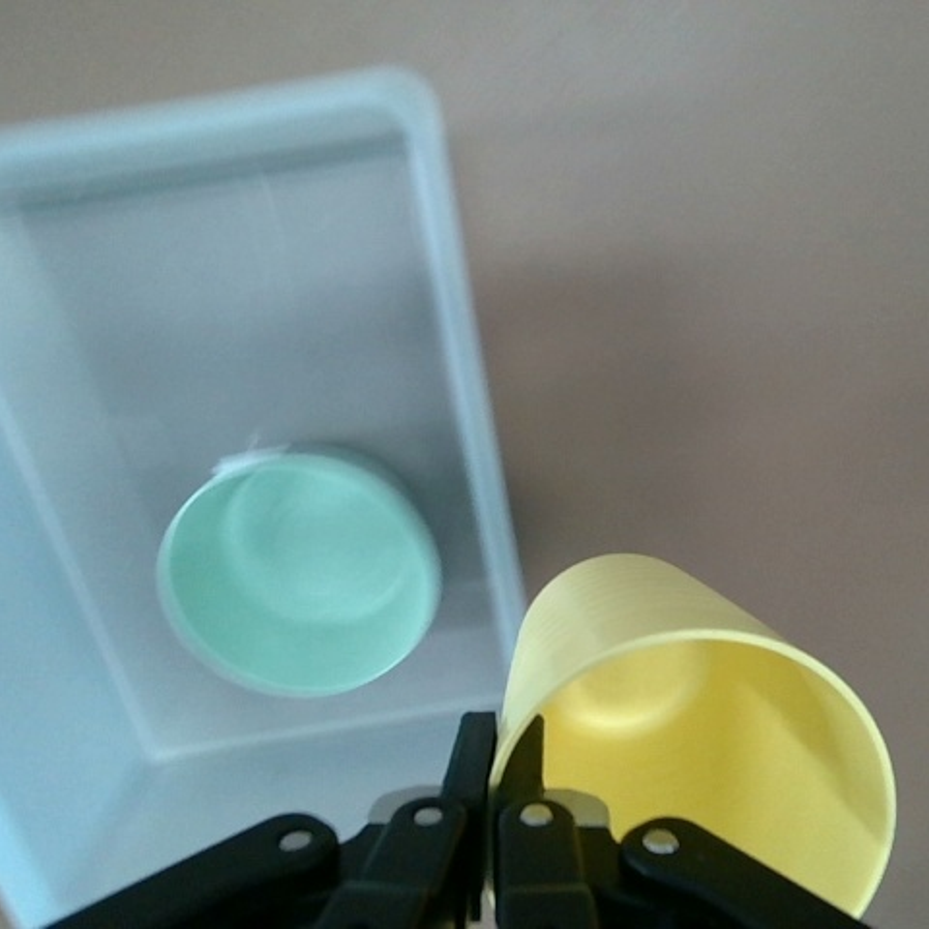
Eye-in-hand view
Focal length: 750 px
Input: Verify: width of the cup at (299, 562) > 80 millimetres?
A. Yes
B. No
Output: A.
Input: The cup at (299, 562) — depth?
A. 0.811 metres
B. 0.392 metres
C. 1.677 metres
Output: B.
